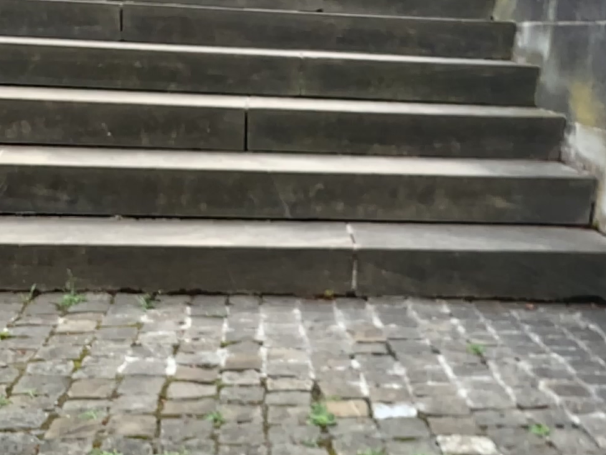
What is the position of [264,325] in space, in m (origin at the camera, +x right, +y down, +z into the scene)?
(-0.09, 0.24, 2.44)

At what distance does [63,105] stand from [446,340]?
153 centimetres

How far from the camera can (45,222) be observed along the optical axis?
266cm

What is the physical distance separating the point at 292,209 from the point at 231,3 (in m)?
1.55

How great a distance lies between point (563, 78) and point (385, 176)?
0.78 m

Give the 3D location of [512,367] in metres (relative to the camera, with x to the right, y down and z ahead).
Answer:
(0.46, 0.31, 2.20)

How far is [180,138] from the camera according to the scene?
10.2ft

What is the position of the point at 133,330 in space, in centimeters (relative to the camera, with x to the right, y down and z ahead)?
(-39, 24, 237)

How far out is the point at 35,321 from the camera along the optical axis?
2.41m

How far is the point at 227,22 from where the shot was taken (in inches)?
156

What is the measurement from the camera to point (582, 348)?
7.76ft

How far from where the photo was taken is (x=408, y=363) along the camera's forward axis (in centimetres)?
221

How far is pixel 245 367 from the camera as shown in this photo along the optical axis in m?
2.14

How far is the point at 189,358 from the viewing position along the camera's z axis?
2.19 meters

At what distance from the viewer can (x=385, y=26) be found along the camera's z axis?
13.0 ft
